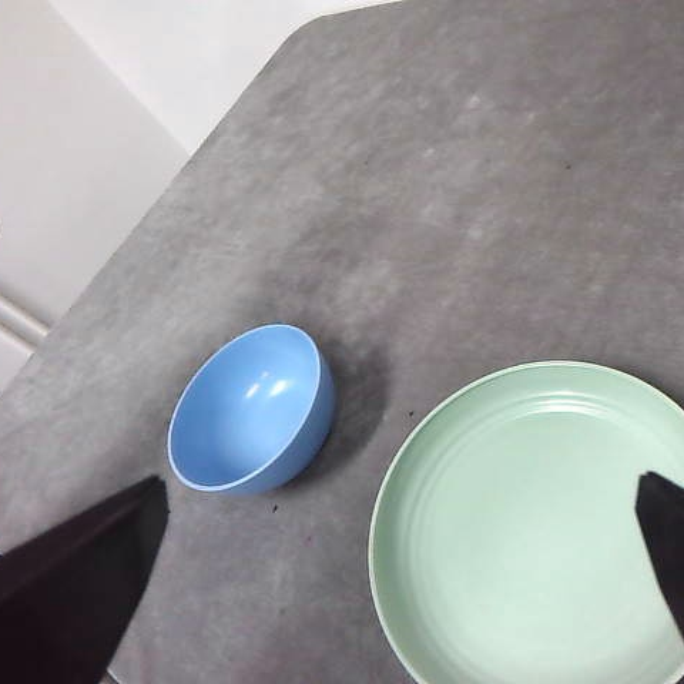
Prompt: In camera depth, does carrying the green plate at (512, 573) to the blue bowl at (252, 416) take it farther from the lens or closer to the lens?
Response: Farther

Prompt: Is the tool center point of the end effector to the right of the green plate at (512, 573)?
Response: No

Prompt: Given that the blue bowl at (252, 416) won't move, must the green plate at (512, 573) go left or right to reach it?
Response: Left

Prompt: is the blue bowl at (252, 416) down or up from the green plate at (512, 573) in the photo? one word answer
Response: Up

